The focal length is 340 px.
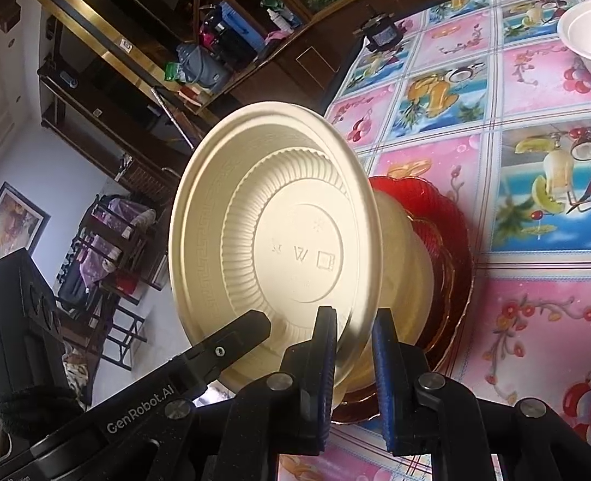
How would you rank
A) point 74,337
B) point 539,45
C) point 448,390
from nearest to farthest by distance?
point 448,390
point 539,45
point 74,337

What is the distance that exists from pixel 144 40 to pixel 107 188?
3027mm

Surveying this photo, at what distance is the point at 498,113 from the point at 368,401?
285 mm

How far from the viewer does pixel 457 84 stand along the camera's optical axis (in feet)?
1.102

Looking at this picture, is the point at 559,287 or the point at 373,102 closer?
the point at 559,287

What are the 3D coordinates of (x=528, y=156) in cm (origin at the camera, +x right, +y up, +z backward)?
(19.1, 7.0, -22.4)

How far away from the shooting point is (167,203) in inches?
158.75

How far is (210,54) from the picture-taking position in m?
1.656

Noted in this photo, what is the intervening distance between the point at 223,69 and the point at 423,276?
6.134 feet

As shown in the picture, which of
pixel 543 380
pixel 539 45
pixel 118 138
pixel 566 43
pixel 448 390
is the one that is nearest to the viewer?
pixel 448 390

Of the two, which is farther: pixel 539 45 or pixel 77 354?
pixel 77 354

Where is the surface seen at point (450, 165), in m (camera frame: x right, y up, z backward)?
(0.143, 0.070, -0.285)

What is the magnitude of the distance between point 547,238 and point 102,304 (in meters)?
3.621

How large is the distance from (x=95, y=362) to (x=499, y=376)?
4258 mm

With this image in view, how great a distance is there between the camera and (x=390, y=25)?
1.617 ft

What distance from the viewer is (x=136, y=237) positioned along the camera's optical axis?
2945mm

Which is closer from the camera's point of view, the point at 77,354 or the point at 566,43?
the point at 566,43

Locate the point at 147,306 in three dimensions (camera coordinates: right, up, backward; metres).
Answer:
(-1.499, -0.654, -3.096)

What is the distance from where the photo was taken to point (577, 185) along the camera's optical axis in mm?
181

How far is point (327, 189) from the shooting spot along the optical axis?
170mm

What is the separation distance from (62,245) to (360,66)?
4.542 meters

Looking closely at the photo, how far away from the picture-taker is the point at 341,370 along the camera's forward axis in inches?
4.69

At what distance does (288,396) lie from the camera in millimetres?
77
